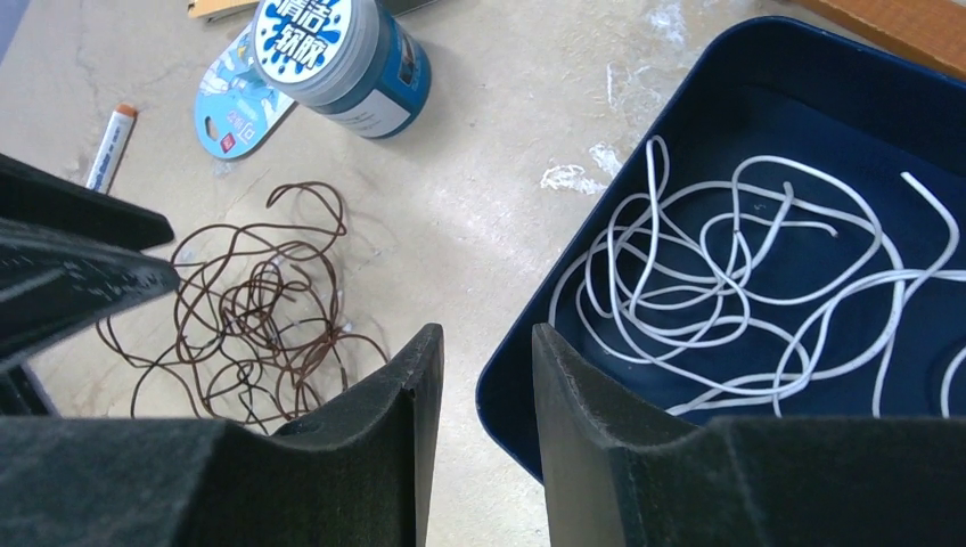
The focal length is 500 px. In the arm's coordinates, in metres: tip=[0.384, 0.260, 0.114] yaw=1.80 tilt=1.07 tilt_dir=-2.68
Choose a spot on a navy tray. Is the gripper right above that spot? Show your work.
Navy tray: at (513, 377)
Spot straight below the gripper: (566, 337)
Gap right in the image ≈ -0.014 m
Gap up in the image ≈ -0.017 m
Image right, in the arm's axes = (cos(yaw), sin(yaw)) = (cos(1.80), sin(1.80)) = (-0.227, 0.974)
Image up, in the arm's axes = (-sin(yaw), cos(yaw)) = (-0.974, -0.227)
Move = gap right * image right + gap up * image up = -0.014 * (-0.227, 0.974) + (-0.017) * (-0.974, -0.227) = (0.020, -0.010) m
New position = tip + move = (0.384, 0.260) + (0.020, -0.010) = (0.404, 0.250) m
Length of the move = sqrt(0.020^2 + (-0.010)^2) = 0.022 m
Lined up (within 0.02 m)? 0.022 >= 0.02, so no
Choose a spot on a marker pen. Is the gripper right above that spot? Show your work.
Marker pen: at (109, 141)
Spot straight below the gripper: (566, 337)
Gap right in the image ≈ -0.354 m
Gap up in the image ≈ 0.151 m
Image right, in the arm's axes = (cos(yaw), sin(yaw)) = (cos(1.80), sin(1.80)) = (-0.227, 0.974)
Image up, in the arm's axes = (-sin(yaw), cos(yaw)) = (-0.974, -0.227)
Move = gap right * image right + gap up * image up = -0.354 * (-0.227, 0.974) + 0.151 * (-0.974, -0.227) = (-0.067, -0.379) m
New position = tip + move = (0.384, 0.260) + (-0.067, -0.379) = (0.317, -0.119) m
Length of the move = sqrt((-0.067)^2 + (-0.379)^2) = 0.385 m
Lined up (within 0.02 m)? 0.385 >= 0.02, so no
